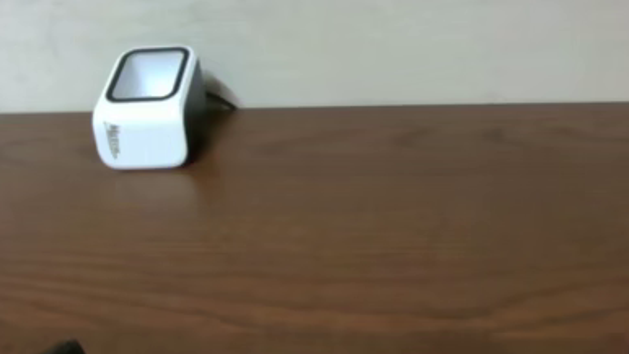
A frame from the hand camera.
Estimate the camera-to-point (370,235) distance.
15.7in
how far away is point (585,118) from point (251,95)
14.4in
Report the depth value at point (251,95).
24.3in
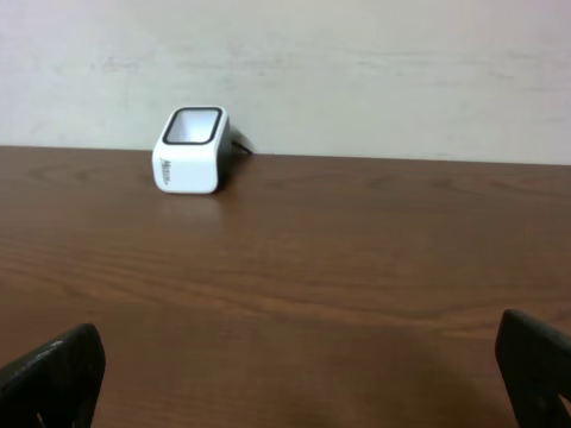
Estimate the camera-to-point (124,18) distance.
21.9in
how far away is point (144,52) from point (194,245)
13.2in
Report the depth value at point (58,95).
25.3in
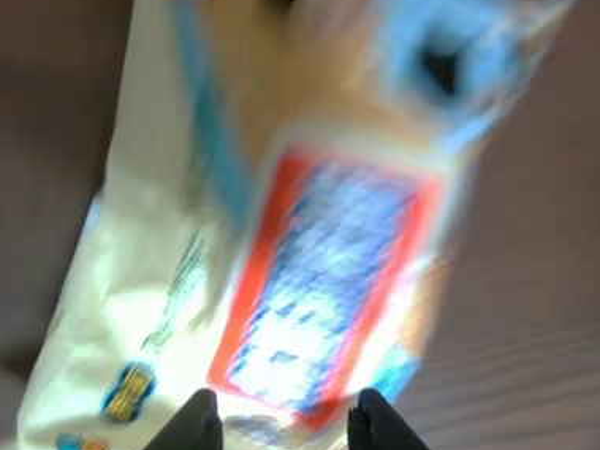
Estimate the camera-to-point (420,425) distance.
8.4in
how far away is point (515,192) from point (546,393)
3.5in
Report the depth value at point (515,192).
8.4in
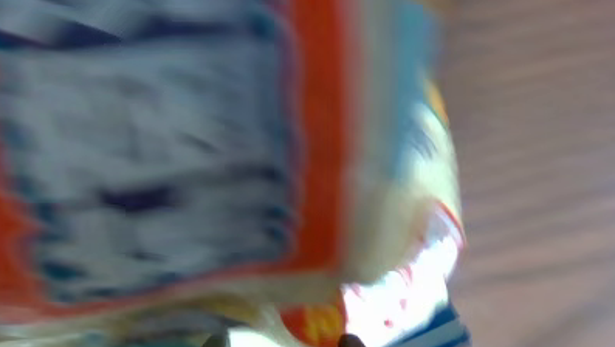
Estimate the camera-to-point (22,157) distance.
3.5in
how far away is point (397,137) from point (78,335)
3.1in
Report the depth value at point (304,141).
4.1in
